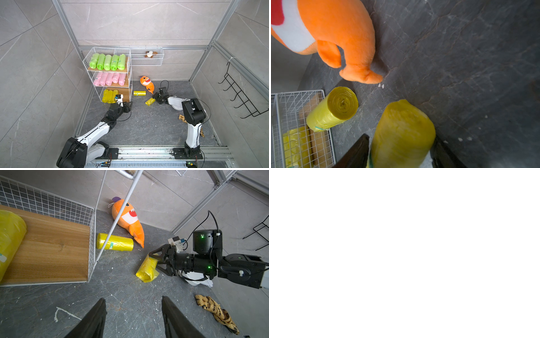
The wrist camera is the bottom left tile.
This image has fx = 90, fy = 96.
In camera coordinates, the floor at (131, 301) has a depth of 28 centimetres.
The depth of the yellow roll at (147, 270) is 32 centimetres.
In this image, the depth of pixel (110, 189) is roughly 44 centimetres.
Looking at pixel (150, 312) and pixel (61, 186), the one further back is pixel (61, 186).
Pixel (42, 278) sits 20 centimetres from the camera.
When pixel (202, 270) and pixel (150, 178) are compared by distance to the camera, the closer is pixel (202, 270).
The depth of pixel (56, 326) is 18 centimetres.
